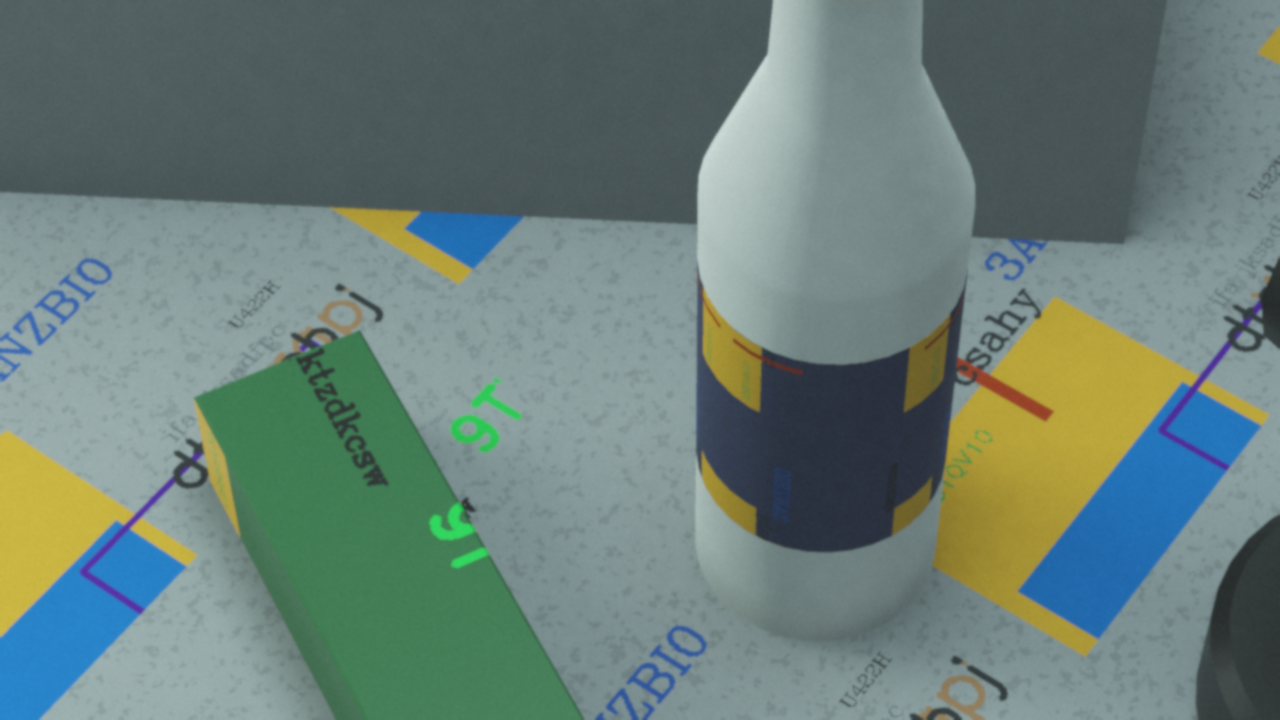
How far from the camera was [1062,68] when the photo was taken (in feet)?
2.708

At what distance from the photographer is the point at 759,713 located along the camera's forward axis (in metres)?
0.797

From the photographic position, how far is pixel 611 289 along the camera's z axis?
873mm

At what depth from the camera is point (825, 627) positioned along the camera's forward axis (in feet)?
2.636

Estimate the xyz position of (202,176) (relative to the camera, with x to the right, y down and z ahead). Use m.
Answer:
(-0.117, -0.049, 0.883)

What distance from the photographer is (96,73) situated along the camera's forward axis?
2.795 ft

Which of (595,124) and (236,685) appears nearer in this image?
(236,685)

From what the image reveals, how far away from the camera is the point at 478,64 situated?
0.839 metres

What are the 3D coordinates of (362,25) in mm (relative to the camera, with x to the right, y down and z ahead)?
(-70, -84, 830)

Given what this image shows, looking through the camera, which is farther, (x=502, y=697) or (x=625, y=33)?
(x=625, y=33)

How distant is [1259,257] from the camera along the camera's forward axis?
2.879ft

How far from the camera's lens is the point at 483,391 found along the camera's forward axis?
0.854m

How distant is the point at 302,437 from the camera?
0.799 meters

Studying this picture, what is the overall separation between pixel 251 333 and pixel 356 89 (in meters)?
0.071

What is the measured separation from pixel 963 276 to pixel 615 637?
14.5cm

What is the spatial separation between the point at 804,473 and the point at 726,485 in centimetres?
2.8

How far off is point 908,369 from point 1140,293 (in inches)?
6.46

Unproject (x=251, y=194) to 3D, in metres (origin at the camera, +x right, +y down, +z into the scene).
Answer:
(-0.104, -0.044, 0.888)

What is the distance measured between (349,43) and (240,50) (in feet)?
0.094

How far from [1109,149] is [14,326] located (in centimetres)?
28.9
